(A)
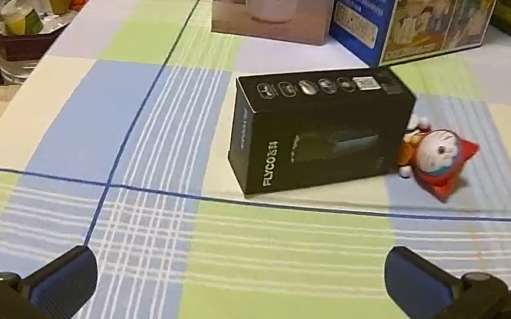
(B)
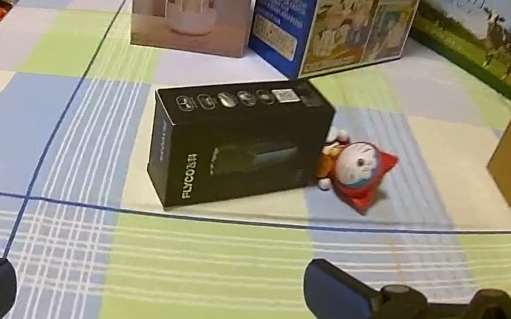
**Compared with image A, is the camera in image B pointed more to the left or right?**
right

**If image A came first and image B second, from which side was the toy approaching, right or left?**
right

